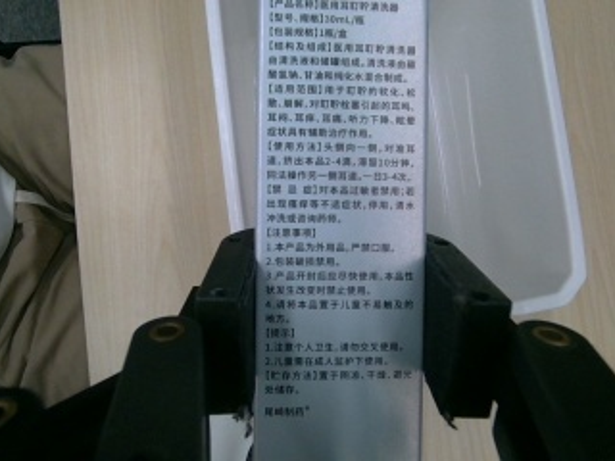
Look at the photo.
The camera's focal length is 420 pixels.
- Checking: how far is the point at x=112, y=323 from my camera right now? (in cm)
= 32.2
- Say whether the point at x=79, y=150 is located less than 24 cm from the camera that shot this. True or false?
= False
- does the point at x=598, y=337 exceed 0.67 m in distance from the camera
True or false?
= False
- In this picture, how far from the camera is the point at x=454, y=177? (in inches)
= 13.8
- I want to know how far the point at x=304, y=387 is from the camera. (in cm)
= 8.6
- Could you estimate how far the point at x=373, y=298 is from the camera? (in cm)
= 8.8
